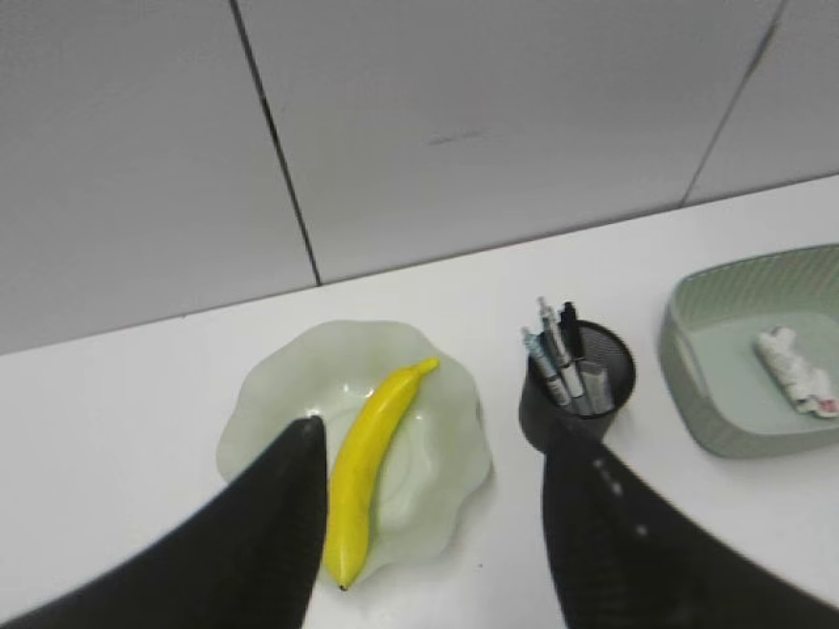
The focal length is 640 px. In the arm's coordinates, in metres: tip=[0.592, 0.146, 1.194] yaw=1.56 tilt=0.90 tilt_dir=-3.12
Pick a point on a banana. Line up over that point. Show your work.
Banana: pixel (374, 460)
Where the gripper would land: (442, 627)
Gap right in the picture ~ -0.054 m
Gap up in the picture ~ 0.115 m
Picture right, in the arm's axes = (cos(yaw), sin(yaw)) = (cos(1.56), sin(1.56)) = (0.011, 1.000)
Picture up, in the arm's axes = (-sin(yaw), cos(yaw)) = (-1.000, 0.011)
Move = gap right * picture right + gap up * picture up = -0.054 * (0.011, 1.000) + 0.115 * (-1.000, 0.011) = (-0.116, -0.053) m
Goal = tip + move = (0.592, 0.146) + (-0.116, -0.053) = (0.476, 0.093) m
Length of the move = sqrt((-0.116)**2 + (-0.053)**2) = 0.128 m
Lined up before the move (within 0.02 m)? 0.128 >= 0.02, so no
